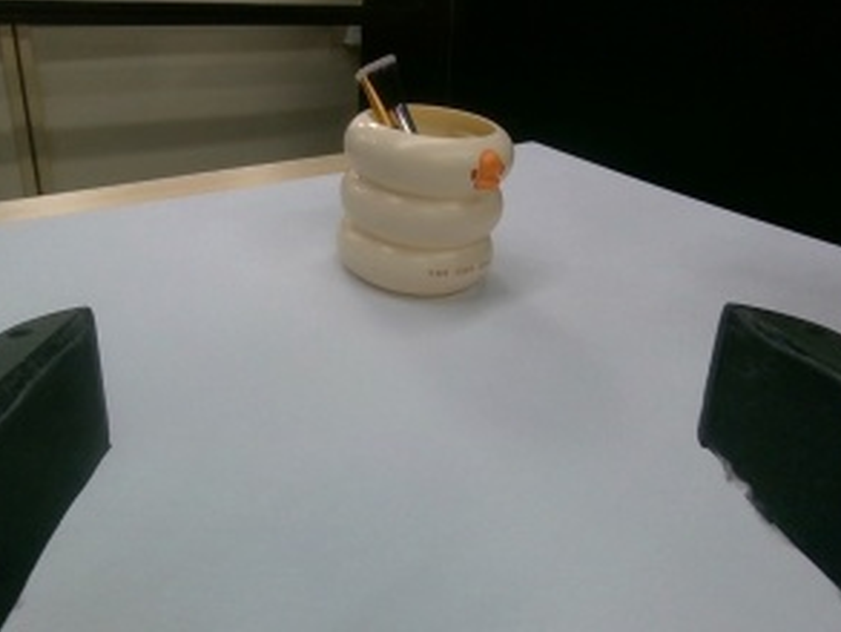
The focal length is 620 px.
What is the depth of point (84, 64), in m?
1.454
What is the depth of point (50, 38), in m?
1.389
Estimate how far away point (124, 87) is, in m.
1.530
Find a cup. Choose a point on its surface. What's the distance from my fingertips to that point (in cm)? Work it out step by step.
Where the fingertips would meet: at (395, 323), depth ≈ 11.2 cm
Cup: at (420, 179), depth ≈ 34.2 cm
Forward = object depth - fingertip depth = 34.2 - 11.2 = 23.0 cm
Right of the fingertips ≈ 3.6 cm
Down from the fingertips ≈ -6.5 cm
Straight-line distance = √(forward² + right² + down²) = √(23.0² + 3.6² + (-6.5)²) = 24.2 cm
